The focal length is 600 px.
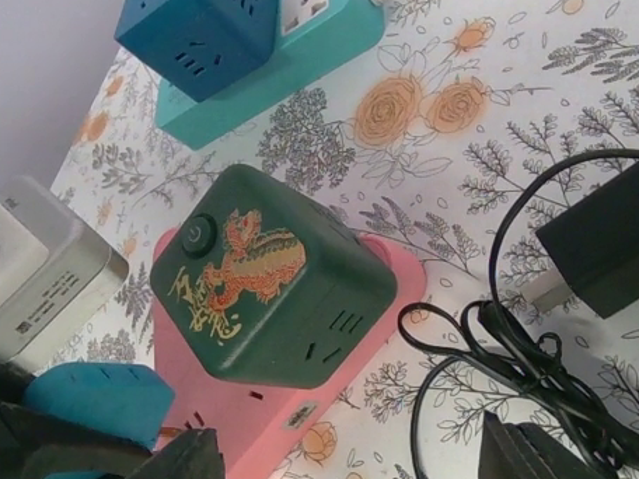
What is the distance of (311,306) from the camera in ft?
0.61

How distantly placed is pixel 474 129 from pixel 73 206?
0.36 metres

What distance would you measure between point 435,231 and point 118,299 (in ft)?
0.78

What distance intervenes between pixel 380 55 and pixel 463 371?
180 mm

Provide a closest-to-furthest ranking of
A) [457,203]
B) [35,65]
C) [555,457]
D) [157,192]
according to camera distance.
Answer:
[555,457]
[457,203]
[157,192]
[35,65]

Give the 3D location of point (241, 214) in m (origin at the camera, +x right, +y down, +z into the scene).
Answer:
(-0.025, -0.008, 0.197)

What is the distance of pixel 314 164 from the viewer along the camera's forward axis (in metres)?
0.33

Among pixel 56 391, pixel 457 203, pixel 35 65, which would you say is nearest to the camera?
pixel 56 391

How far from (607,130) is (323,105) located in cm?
16.2

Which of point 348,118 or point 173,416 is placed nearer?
point 173,416

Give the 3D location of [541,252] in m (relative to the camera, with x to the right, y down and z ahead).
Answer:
(0.084, 0.005, 0.223)

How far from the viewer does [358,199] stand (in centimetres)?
29.5

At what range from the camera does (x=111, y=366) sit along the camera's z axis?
0.23 meters

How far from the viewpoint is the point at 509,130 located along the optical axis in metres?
0.25

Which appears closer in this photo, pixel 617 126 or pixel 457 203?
pixel 617 126

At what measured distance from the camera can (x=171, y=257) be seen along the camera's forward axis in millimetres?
211

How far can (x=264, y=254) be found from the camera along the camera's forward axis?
0.615ft

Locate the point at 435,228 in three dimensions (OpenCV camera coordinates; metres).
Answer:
(0.050, -0.005, 0.259)

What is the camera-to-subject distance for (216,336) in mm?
189

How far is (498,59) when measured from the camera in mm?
270

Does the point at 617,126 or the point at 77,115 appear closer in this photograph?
the point at 617,126

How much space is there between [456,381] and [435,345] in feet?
0.06

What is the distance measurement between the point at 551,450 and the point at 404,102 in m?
0.24
